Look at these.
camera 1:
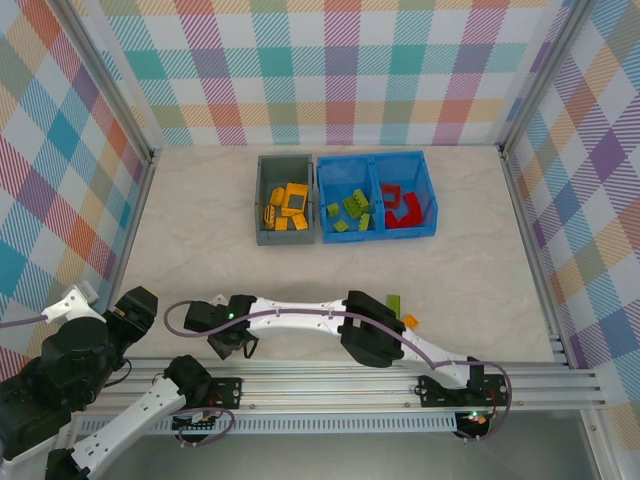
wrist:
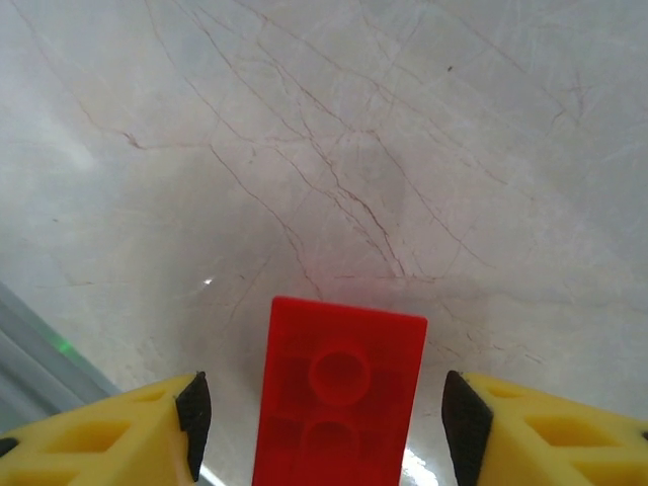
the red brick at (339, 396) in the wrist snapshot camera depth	8.2 cm
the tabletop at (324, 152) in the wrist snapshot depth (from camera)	9.9 cm
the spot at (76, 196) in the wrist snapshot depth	10.4 cm
